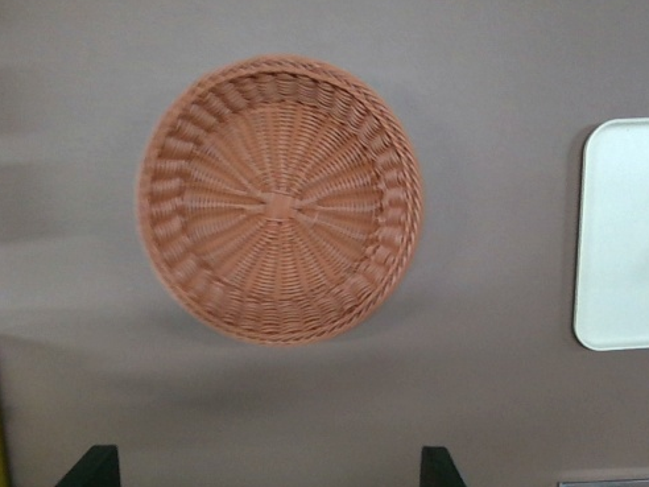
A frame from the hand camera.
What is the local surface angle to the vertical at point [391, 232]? 39°.
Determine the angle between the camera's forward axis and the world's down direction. 7°.
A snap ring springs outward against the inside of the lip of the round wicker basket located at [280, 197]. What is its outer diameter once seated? 27.3 cm.
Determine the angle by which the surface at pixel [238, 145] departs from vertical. 87°.
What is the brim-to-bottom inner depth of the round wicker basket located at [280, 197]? 4.8 cm.
